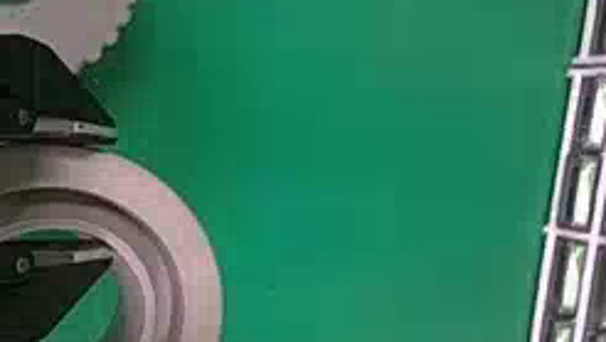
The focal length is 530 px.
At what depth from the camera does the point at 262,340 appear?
328mm

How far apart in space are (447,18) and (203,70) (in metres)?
0.210

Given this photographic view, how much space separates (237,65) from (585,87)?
37.8cm

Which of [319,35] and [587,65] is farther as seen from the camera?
[587,65]

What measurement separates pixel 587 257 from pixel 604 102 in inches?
5.85

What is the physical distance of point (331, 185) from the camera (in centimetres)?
35.0

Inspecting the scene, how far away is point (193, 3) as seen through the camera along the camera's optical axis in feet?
0.926

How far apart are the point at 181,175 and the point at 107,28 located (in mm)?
98

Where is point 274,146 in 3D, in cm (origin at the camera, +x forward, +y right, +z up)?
(32.1, -1.7, 1.5)

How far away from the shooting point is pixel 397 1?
0.372 meters

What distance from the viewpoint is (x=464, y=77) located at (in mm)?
426

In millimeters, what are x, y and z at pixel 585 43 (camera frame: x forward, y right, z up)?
(522, 282, 128)

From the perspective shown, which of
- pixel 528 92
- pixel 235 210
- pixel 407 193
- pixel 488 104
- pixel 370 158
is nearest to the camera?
pixel 235 210

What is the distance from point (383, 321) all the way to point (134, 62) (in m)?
0.254

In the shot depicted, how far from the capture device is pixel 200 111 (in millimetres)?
290

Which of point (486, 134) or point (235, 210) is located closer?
point (235, 210)

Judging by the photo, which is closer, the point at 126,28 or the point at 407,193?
the point at 126,28

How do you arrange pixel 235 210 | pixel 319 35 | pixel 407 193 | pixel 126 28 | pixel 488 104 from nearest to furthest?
pixel 126 28 < pixel 235 210 < pixel 319 35 < pixel 407 193 < pixel 488 104

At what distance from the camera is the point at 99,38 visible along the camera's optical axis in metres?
0.205

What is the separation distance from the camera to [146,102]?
10.73 inches

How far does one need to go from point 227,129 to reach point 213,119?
0.035ft

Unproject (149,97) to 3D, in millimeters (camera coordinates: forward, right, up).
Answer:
(273, -77, 37)

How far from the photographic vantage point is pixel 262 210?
319mm
